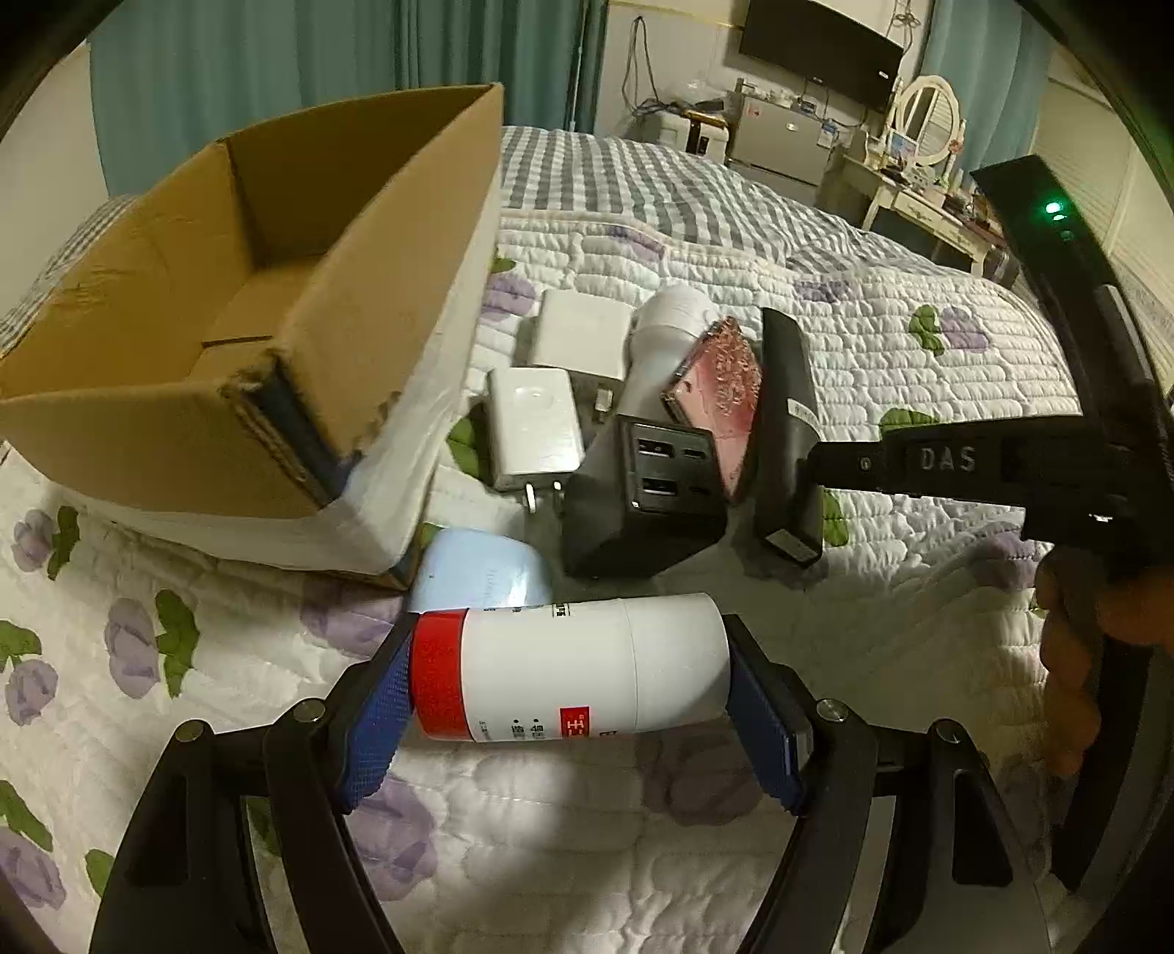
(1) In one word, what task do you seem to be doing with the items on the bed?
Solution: Packing
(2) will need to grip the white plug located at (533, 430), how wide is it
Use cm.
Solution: The estimated width of the white plug located at (533, 430) is 4.0 centimeters.
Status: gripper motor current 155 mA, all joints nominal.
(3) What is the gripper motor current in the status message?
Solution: 155 mA
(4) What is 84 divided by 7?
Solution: 12
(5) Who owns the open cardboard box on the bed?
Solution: I can't tell from the photo who owns the box.
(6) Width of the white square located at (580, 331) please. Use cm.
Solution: The width of the white square located at (580, 331) is 4.5 centimeters.
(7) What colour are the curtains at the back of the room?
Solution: Teal
